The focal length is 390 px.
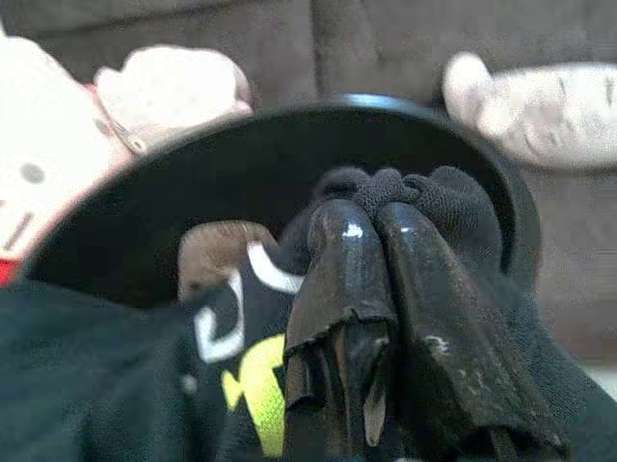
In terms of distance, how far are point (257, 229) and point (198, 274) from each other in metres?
0.08

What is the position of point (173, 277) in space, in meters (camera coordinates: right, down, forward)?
(-0.133, 0.052, 0.384)

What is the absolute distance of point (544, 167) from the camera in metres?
0.62

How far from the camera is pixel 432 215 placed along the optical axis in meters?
0.11

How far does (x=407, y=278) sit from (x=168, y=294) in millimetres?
360

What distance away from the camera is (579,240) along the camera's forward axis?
22.63 inches

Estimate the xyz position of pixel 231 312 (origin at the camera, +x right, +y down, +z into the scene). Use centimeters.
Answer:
(-2.7, 3.1, 13.7)

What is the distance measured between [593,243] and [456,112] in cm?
34.4

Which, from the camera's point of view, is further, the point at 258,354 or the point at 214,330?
the point at 214,330

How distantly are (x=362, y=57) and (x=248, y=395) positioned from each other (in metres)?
0.93

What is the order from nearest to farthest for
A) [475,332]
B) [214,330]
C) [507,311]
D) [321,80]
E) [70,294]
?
[475,332] → [507,311] → [214,330] → [70,294] → [321,80]

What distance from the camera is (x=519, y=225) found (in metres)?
0.17

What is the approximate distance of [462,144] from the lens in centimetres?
24.5

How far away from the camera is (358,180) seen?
11.7cm

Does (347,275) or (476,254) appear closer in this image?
(347,275)

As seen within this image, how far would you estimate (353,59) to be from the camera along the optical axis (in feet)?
3.01

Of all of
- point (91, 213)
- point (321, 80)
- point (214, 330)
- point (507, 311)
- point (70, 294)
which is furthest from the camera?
point (321, 80)

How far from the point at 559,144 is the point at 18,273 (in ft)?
2.22

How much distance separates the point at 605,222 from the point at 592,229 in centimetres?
2.3

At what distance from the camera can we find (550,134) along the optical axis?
592 millimetres

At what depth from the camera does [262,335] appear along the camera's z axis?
11.6 centimetres

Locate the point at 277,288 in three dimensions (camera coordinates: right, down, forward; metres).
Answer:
(-0.010, 0.020, 0.122)

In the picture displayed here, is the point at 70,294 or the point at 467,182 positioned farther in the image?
the point at 70,294
